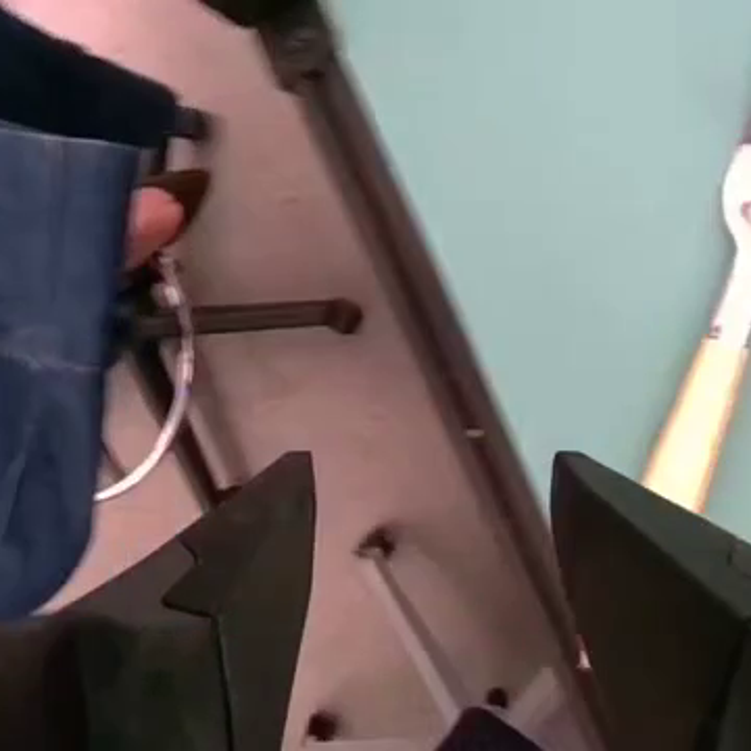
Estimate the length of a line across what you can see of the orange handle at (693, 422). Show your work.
Actual size ≈ 1.6 cm
Endpoints: (671, 415), (724, 432)
Size in pixels = √((724 − 671)² + (432 − 415)²) = 56 px
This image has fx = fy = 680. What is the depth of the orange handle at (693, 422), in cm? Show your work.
Depth = focal length × actual size ÷ size in pixels = 680 × 1.6 ÷ 56 = 19.4 cm
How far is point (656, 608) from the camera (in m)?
0.076
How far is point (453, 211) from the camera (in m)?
0.217
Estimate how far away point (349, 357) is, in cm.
100.5
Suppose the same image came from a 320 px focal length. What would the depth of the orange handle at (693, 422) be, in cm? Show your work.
Depth = focal length × actual size ÷ size in pixels = 320 × 1.6 ÷ 56 = 9.1 cm
